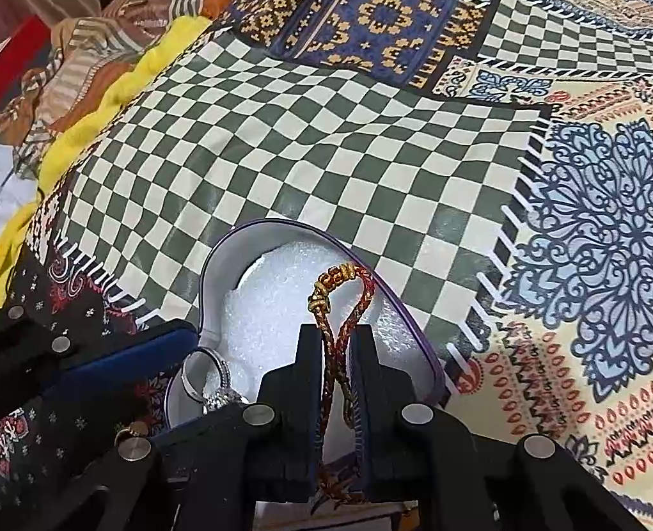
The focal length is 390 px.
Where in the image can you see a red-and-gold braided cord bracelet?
(341, 330)

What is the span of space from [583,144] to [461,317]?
105 mm

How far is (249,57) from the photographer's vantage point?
0.26m

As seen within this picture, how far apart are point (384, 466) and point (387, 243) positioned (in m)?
0.11

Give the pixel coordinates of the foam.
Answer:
[270,304]

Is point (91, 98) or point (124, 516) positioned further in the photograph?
point (91, 98)

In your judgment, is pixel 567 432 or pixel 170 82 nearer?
pixel 567 432

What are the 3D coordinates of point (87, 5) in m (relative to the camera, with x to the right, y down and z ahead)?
(-0.987, -1.044, 1.133)

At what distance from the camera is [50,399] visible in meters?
0.10

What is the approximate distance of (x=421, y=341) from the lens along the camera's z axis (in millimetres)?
126

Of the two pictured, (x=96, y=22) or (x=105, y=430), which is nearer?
(x=105, y=430)

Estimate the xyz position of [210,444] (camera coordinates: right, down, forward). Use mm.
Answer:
(-23, 36, 71)

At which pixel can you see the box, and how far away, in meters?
[277,228], 0.153 meters

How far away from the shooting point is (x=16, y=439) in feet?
0.55

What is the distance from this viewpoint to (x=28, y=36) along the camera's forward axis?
0.69 metres

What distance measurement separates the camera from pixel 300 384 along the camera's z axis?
0.09m

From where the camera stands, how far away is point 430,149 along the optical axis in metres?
0.18

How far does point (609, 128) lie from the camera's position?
154 mm

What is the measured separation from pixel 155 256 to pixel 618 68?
308 mm
